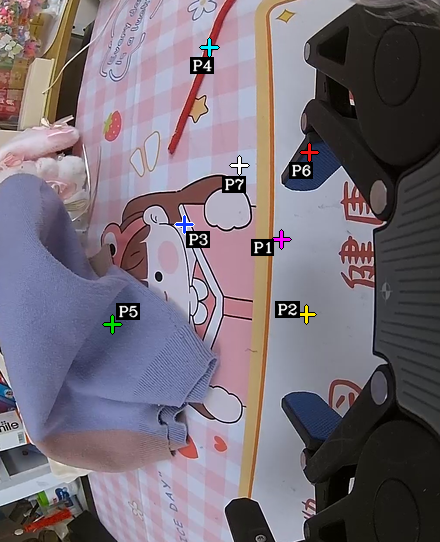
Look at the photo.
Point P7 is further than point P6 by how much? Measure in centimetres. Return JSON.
{"value_cm": 13.1}
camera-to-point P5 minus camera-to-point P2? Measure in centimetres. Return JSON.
{"value_cm": 9.3}
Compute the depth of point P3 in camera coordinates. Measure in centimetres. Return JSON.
{"value_cm": 27.3}
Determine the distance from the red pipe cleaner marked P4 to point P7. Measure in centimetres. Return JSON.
{"value_cm": 12.0}
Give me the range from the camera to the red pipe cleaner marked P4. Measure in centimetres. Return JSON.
{"value_cm": 23.4}
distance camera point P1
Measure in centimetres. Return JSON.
{"value_cm": 21.5}
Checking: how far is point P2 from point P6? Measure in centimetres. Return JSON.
{"value_cm": 12.8}
